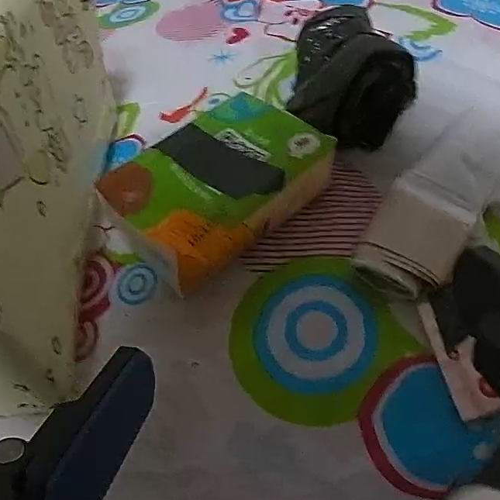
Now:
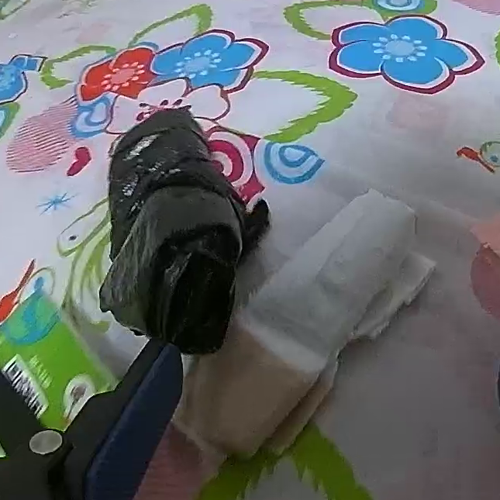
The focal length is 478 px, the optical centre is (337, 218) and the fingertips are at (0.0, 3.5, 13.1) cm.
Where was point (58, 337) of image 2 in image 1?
[270, 116]
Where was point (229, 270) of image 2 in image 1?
[404, 90]
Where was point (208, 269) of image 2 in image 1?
[391, 84]
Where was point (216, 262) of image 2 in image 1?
[399, 77]
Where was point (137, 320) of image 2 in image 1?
[326, 112]
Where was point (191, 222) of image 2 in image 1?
[389, 48]
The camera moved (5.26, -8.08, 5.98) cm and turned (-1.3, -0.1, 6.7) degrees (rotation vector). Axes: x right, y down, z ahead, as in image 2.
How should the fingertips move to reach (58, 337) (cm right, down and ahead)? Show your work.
In image 1: (270, 116)
Lens distortion: too large to triangulate
Depth by eye ≈ 12.0 cm
Right of the camera ≈ -8.2 cm
Down from the camera ≈ 3.5 cm
From the fingertips = (right, down, depth) - fingertips = (-8.2, 3.5, 12.0) - (0.0, 3.5, 13.1) = (-8.2, 0.0, -1.1) cm
Is that point where the fingertips would close? no
